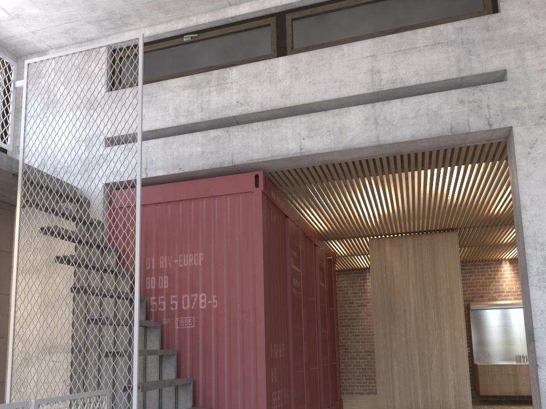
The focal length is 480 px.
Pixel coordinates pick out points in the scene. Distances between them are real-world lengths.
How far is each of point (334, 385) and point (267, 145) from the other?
16.9 ft

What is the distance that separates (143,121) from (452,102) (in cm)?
333

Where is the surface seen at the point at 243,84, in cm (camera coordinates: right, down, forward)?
(-32, -129, 547)

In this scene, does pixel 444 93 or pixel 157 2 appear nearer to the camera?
pixel 444 93

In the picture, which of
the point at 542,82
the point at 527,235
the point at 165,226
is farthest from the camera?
the point at 165,226

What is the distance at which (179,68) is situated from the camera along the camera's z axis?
590 centimetres

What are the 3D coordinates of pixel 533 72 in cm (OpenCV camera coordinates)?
(236, -118, 461)

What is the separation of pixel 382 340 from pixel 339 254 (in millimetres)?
2713

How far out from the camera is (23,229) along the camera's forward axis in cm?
584

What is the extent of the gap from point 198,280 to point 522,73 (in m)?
3.71

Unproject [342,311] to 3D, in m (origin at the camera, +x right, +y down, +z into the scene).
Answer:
(1.80, 2.77, 12.19)

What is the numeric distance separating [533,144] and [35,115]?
18.5ft

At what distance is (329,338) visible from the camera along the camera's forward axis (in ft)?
26.6

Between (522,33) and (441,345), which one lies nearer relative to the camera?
(522,33)

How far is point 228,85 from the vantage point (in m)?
5.52

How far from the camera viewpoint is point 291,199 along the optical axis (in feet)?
21.2

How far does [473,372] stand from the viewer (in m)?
10.7

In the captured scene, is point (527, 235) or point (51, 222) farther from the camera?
point (51, 222)

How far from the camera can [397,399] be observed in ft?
25.0

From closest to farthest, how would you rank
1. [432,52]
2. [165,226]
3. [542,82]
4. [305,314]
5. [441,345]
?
[542,82] < [432,52] < [165,226] < [305,314] < [441,345]

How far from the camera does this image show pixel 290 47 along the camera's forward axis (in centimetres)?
551

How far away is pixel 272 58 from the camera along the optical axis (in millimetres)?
5540

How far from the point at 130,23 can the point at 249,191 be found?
255 cm
